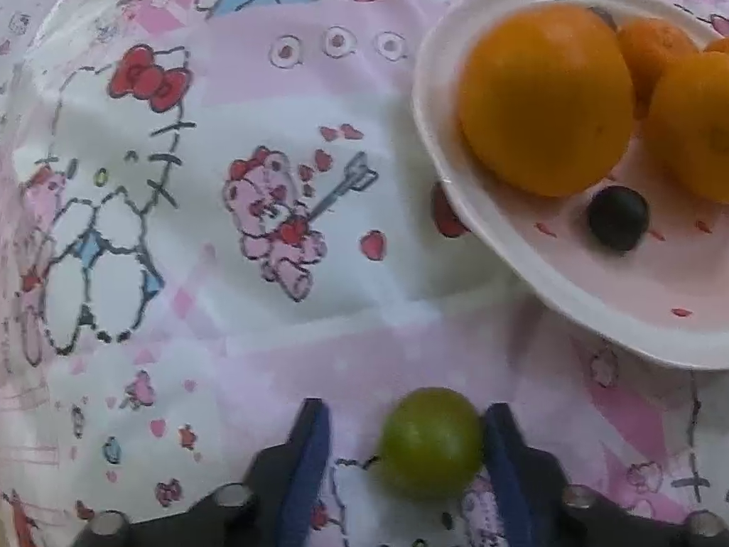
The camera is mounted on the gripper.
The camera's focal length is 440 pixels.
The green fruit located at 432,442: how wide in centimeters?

Maybe 2.8 cm.

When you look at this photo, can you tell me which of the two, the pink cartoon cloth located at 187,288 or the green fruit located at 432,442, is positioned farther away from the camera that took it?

That's the pink cartoon cloth.

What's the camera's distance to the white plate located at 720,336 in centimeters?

It's 11.6 cm away.

